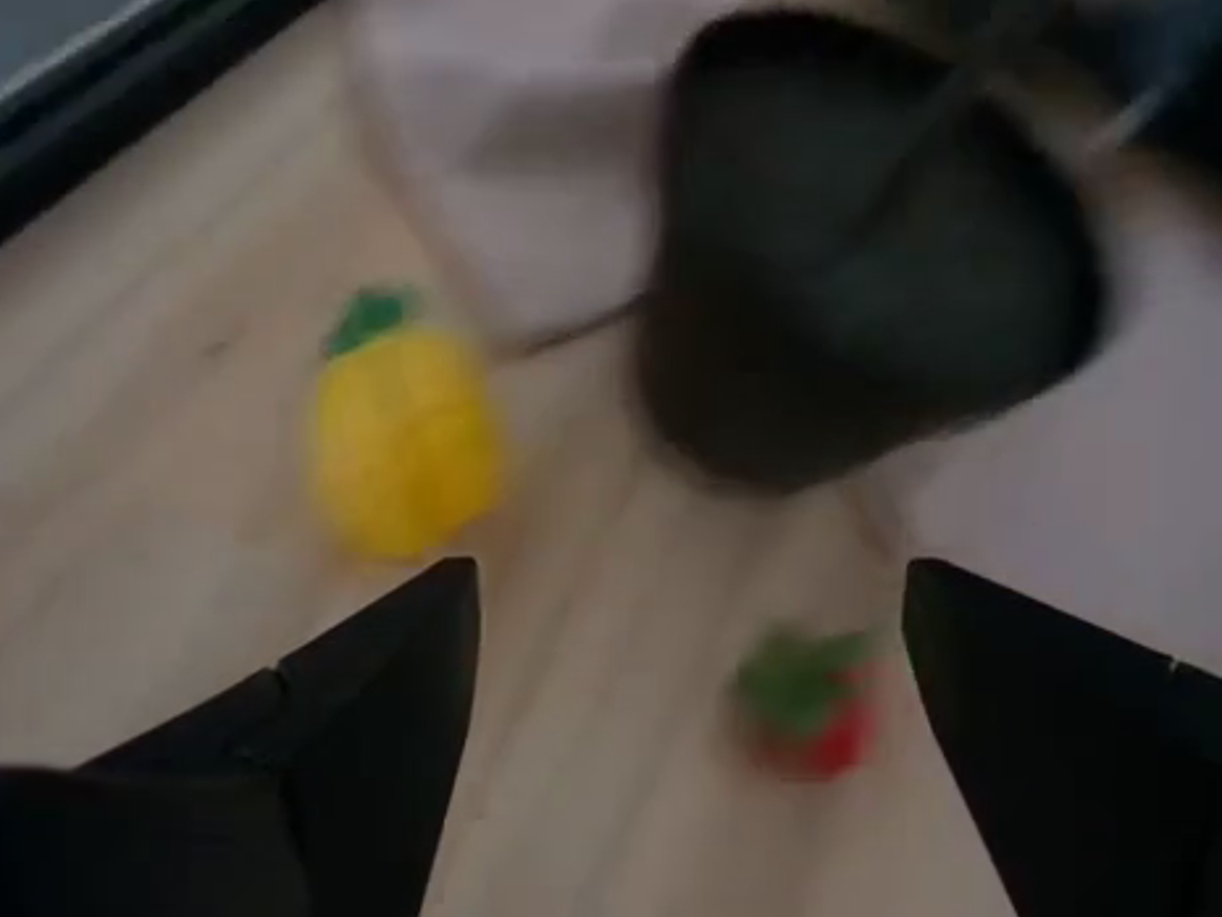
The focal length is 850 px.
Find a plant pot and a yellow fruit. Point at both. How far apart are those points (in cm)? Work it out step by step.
Plant pot: pixel (876, 269), depth: about 19.4 cm
Yellow fruit: pixel (403, 440), depth: about 19.3 cm
Difference in the image plane: about 11.4 cm
Depth difference = 19.4 - 19.3 = 0.1 cm
Total distance = sqrt(difference in the image plane^2 + depth difference^2) = sqrt(11.4^2 + 0.1^2) = 11.4 cm
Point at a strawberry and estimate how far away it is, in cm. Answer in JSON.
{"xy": [805, 710], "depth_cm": 20.7}
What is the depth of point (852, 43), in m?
0.225
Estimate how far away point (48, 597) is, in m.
0.193
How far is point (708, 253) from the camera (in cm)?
18.6
